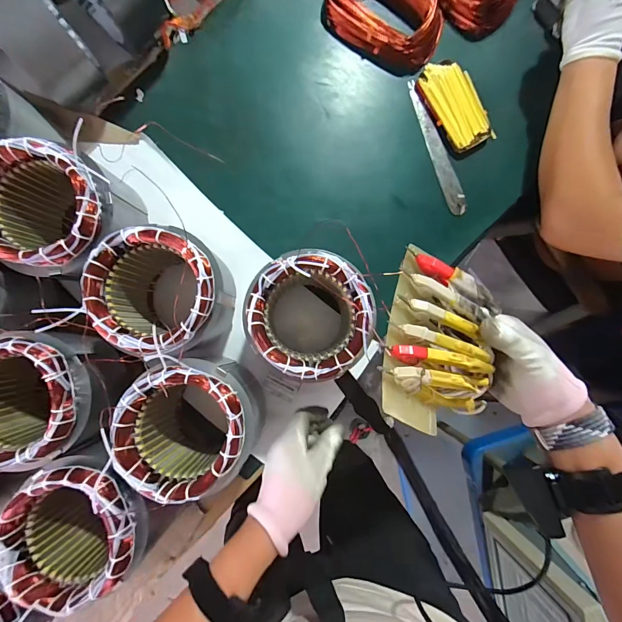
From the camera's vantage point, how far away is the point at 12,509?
36.8 cm

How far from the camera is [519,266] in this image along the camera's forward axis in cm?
95.6

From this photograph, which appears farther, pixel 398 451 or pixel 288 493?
pixel 398 451

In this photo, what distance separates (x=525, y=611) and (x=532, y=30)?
3.229 feet

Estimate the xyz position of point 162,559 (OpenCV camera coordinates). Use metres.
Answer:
(-0.213, 0.357, 0.506)

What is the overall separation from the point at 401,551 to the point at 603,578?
11.16 inches

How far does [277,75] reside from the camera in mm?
555

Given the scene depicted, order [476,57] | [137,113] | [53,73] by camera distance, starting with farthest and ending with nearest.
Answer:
1. [476,57]
2. [137,113]
3. [53,73]

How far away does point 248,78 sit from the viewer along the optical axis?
0.549 metres

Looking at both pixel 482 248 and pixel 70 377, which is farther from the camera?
pixel 482 248

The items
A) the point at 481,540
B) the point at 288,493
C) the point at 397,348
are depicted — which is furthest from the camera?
the point at 481,540

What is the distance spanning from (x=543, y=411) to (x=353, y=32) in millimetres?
612

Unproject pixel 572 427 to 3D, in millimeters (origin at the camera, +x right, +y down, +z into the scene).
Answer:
(248, 110, 333)

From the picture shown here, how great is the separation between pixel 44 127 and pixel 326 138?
39.3 cm

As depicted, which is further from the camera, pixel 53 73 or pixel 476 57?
pixel 476 57

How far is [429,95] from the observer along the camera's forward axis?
563 mm

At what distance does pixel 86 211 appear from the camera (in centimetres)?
39.2

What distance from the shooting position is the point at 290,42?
1.833ft

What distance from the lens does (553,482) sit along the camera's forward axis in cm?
34.4

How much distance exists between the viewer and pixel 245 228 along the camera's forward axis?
0.559m

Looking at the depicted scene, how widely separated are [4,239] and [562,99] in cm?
77.3

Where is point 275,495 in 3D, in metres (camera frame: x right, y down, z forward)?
(-0.036, 0.187, 0.356)

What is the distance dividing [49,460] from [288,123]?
0.566 m
